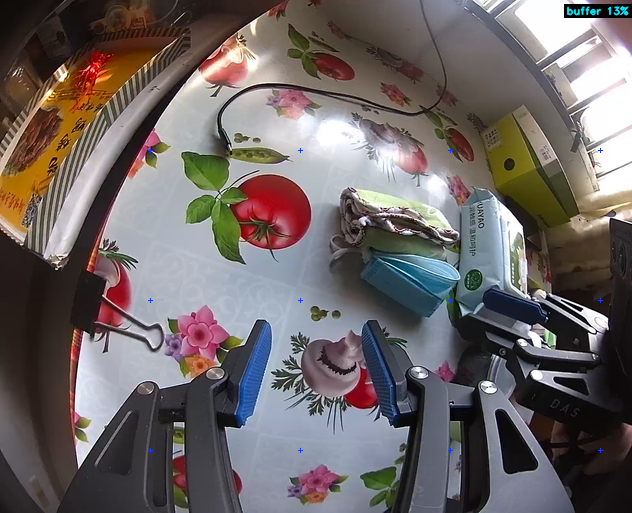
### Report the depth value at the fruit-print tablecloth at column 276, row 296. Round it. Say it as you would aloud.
Nineteen centimetres

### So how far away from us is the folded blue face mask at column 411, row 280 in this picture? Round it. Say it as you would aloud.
Twenty centimetres

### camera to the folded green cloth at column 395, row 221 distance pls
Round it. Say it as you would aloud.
Eighteen centimetres

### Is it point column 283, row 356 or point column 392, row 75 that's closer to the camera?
Point column 283, row 356

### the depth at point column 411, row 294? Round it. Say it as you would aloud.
Twenty centimetres

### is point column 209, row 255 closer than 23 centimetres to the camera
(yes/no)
Yes

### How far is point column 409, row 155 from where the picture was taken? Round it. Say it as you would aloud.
Twenty-seven centimetres

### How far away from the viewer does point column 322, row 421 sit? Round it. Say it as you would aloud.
Eighteen centimetres

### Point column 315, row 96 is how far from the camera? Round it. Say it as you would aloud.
Twenty-four centimetres

